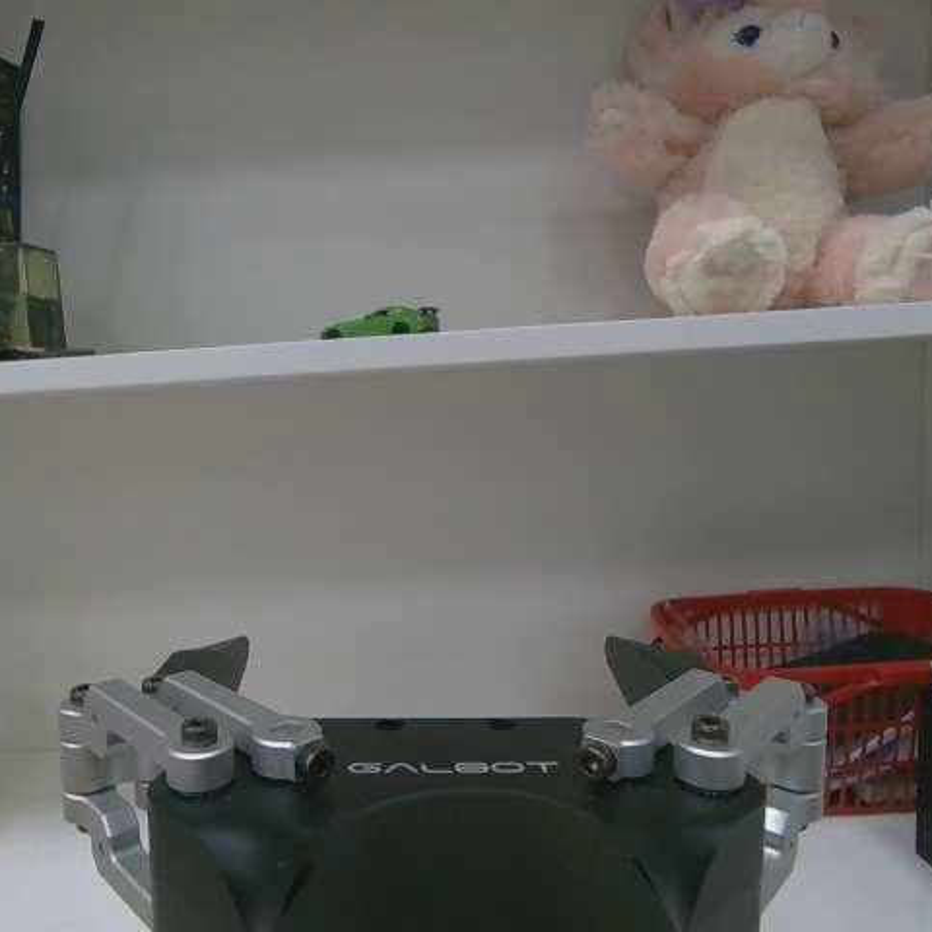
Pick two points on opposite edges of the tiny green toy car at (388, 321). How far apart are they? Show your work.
Real size ≈ 7.0 cm
Edges: (334, 325), (436, 318)
Size in the image = √((436 - 334)² + (325 - 318)²) = 102 px
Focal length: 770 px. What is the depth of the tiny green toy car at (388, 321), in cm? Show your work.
Distance = focal length × real size / size in the image = 770 × 7.0 / 102 = 52.8 cm
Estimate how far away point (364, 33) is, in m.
0.629
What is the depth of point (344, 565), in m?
0.684
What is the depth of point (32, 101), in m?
0.643
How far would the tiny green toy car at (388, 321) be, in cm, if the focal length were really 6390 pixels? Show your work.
Distance = focal length × real size / size in the image = 6390 × 7.0 / 102 = 438.5 cm
